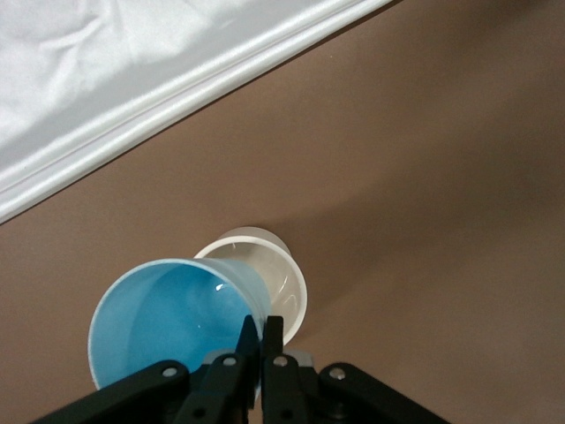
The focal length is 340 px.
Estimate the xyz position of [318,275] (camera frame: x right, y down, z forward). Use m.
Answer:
(0.032, 0.059, 0.338)

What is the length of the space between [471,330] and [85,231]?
0.40 meters

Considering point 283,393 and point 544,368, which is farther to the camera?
point 544,368

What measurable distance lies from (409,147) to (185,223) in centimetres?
22.6

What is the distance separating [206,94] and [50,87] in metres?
0.14

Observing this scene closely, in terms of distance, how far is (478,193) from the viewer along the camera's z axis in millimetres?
336

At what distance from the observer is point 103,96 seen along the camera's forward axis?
0.30 metres

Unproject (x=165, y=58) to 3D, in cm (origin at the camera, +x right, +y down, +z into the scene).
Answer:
(-10.6, -13.9, 30.2)

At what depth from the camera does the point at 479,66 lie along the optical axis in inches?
12.69

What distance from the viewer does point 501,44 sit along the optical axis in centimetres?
32.1

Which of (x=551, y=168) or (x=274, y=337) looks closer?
(x=274, y=337)

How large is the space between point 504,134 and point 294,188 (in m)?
0.21

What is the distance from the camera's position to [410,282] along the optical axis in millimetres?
343

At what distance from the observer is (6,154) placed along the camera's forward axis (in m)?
0.31

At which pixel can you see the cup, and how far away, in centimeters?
(163, 322), 18.9 centimeters

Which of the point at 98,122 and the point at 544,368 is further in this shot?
the point at 544,368

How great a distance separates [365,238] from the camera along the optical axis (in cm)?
33.6

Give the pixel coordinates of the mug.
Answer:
(284, 281)

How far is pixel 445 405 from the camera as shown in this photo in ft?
1.18
